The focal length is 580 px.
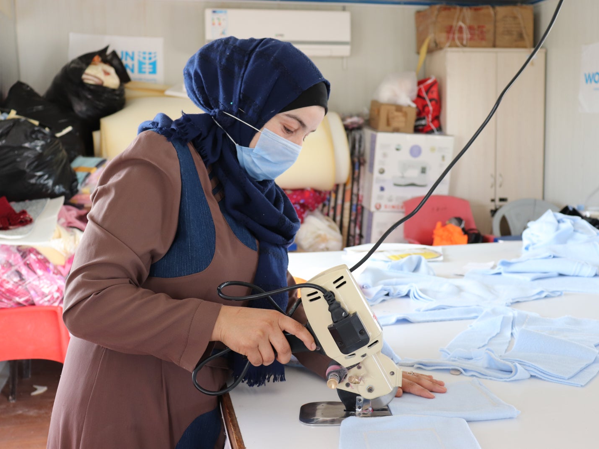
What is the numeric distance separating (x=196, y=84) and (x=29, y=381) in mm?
2805

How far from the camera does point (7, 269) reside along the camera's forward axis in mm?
2669

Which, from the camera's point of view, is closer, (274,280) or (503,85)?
(274,280)

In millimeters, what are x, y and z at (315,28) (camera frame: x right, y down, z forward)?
(129, -1578, 4651)

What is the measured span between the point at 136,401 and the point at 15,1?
4.32m

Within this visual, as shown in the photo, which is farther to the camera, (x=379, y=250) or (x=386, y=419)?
(x=379, y=250)

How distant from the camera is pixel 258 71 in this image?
3.78 feet

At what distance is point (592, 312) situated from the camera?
1.75 metres

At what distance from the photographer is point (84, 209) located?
3.30 meters

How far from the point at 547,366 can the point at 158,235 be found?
0.90m

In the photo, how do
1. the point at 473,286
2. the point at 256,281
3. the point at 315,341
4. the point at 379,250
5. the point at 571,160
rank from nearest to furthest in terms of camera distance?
the point at 315,341 → the point at 256,281 → the point at 473,286 → the point at 379,250 → the point at 571,160

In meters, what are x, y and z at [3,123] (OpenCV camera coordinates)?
(-1.48, -0.50, 2.92)

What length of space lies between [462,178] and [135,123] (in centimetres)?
259

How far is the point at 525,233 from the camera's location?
8.36ft

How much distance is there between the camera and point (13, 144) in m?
2.94

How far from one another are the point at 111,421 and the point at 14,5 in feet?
14.2

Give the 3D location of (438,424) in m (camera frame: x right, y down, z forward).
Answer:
(0.25, 0.36, 1.03)

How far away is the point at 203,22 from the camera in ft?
15.5

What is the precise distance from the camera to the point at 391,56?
16.5 ft

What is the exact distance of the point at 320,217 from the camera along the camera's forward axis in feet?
15.1

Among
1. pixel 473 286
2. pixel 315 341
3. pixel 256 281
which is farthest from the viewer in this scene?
pixel 473 286

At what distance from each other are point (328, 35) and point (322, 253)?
8.83 ft

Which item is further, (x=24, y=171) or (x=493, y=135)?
(x=493, y=135)
